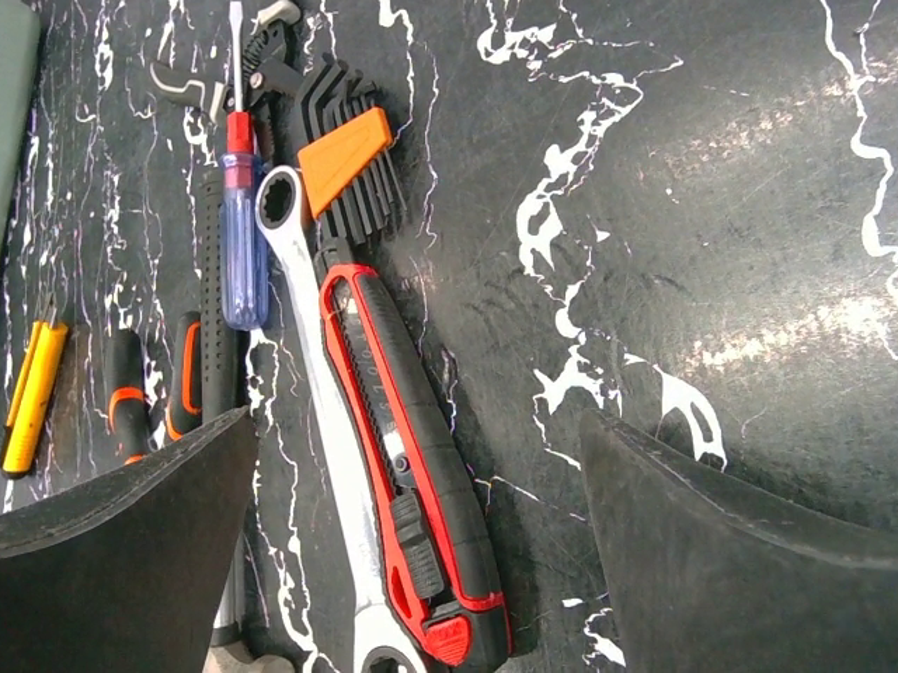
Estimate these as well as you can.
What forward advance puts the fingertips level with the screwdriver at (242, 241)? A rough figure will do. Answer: 0.13 meters
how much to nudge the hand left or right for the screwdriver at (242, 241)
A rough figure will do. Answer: left 0.07 meters
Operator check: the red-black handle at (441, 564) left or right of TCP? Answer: right
